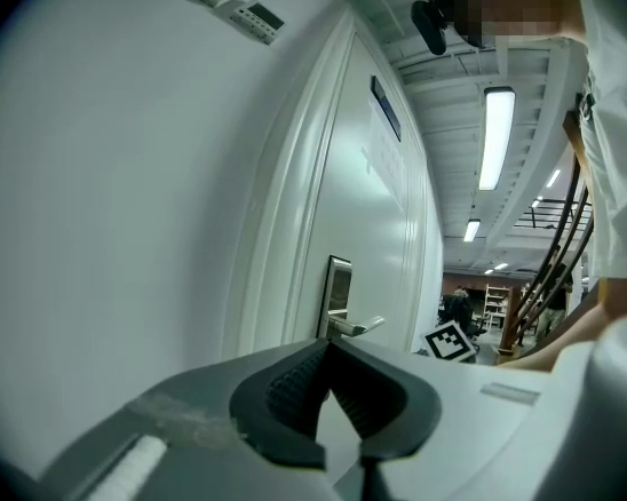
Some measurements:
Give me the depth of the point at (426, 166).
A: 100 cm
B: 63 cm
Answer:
A
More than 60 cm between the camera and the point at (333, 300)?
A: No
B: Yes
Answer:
A
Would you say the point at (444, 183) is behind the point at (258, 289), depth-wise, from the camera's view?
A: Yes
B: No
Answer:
A
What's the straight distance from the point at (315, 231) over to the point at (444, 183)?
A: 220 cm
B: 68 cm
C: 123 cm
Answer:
A
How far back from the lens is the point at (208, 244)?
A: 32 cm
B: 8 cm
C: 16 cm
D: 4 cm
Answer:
C
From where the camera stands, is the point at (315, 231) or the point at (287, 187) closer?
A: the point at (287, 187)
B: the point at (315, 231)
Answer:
A
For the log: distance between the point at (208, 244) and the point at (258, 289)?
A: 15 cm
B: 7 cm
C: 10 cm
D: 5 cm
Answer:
B
